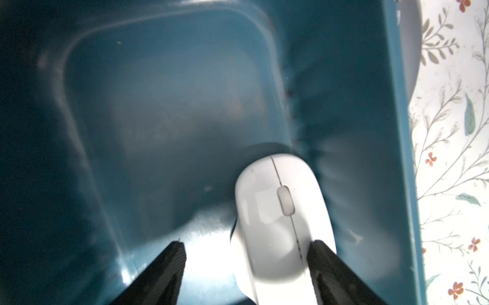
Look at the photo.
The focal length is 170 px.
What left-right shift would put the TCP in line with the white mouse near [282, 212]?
It comes to 2.2 cm right.
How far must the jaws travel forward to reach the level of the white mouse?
0.7 cm or so.
